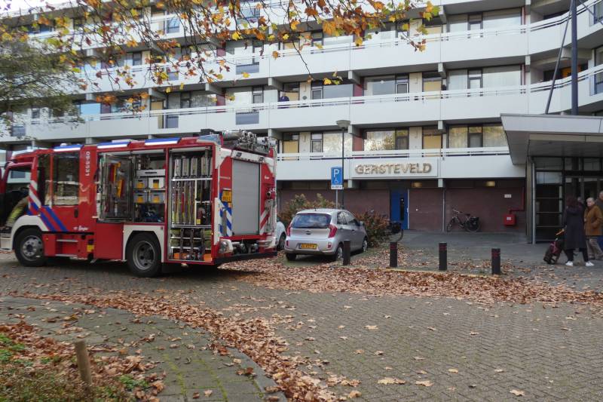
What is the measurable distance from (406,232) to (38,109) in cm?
2485

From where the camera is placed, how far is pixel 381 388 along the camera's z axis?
4.50 metres

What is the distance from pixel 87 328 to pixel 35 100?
78.9 feet

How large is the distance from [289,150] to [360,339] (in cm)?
2612

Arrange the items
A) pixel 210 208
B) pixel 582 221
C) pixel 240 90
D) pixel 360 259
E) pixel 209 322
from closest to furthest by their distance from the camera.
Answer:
pixel 209 322 → pixel 210 208 → pixel 582 221 → pixel 360 259 → pixel 240 90

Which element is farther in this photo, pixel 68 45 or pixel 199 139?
pixel 199 139

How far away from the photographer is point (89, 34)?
7617mm

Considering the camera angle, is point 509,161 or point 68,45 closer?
point 68,45

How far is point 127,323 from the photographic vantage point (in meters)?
6.43

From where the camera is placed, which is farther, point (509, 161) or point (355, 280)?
point (509, 161)

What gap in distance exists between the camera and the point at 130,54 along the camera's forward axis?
35.2 meters

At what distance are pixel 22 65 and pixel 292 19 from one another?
22227 mm

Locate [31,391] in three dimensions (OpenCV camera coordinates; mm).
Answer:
(-1799, 1264, 3348)

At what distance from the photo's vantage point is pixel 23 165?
42.5 ft

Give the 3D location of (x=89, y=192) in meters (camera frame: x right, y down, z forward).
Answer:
(-5.00, -0.20, 11.85)

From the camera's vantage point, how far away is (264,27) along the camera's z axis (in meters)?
7.06

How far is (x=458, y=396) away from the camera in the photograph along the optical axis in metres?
4.34

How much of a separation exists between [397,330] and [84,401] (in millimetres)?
4134

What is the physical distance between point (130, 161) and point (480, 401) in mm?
9316

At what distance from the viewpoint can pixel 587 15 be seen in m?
23.2

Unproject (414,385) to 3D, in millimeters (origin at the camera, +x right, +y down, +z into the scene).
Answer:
(1023, 1677, 4566)

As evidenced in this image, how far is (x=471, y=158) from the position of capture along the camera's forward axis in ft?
87.6

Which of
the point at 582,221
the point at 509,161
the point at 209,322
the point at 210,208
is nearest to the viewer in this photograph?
the point at 209,322
